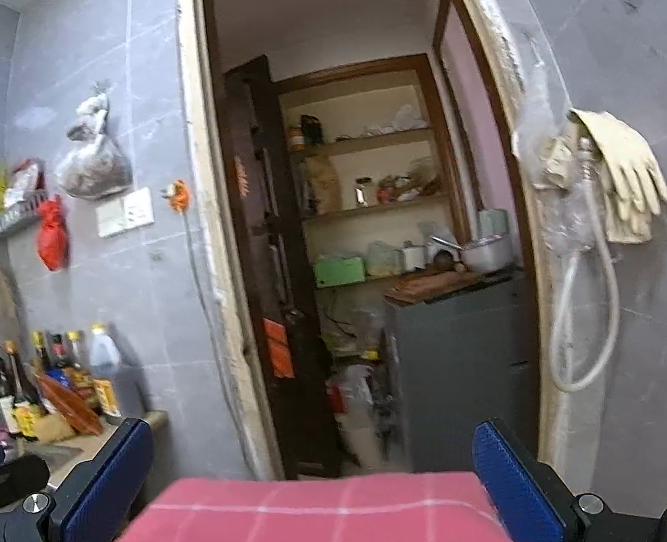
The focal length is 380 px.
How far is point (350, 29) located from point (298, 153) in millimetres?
840

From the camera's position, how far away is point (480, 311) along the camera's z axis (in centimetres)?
109.1

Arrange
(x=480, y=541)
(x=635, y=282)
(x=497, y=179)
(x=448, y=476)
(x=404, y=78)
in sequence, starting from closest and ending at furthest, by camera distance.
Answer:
(x=480, y=541), (x=448, y=476), (x=635, y=282), (x=497, y=179), (x=404, y=78)

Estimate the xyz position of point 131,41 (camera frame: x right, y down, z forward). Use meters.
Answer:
(-0.530, -0.650, 0.791)

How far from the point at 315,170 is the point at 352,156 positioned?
9.63 inches

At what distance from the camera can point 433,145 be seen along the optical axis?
77.47 inches

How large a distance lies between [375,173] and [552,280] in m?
1.53

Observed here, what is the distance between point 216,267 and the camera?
2.636ft

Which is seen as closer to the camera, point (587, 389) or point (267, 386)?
point (587, 389)

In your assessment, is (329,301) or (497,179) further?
(329,301)

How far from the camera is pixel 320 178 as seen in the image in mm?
2054

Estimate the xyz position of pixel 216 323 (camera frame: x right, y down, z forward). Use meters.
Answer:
(-0.260, 0.114, 0.807)

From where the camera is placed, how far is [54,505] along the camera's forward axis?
55 mm

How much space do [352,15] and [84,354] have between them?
206.8 cm

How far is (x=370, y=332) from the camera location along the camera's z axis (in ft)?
6.64

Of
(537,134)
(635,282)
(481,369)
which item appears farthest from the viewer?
(481,369)

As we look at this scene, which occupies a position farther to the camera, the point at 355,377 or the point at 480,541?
the point at 355,377

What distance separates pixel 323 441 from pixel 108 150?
1.44 metres

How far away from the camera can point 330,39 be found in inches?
75.25

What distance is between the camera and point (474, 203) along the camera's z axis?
5.930ft

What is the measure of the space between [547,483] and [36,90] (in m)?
1.43

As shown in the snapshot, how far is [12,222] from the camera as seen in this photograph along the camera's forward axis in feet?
2.47

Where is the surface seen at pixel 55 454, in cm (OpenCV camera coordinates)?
(-61.1, 38.7, 59.4)
